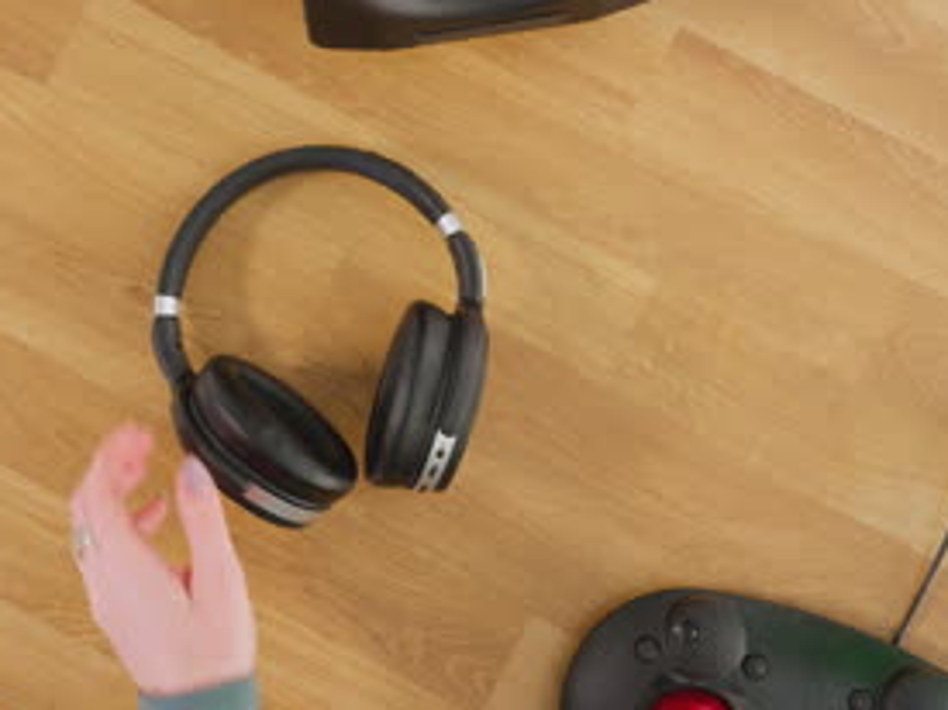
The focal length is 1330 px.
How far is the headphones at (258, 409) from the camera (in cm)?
73.7
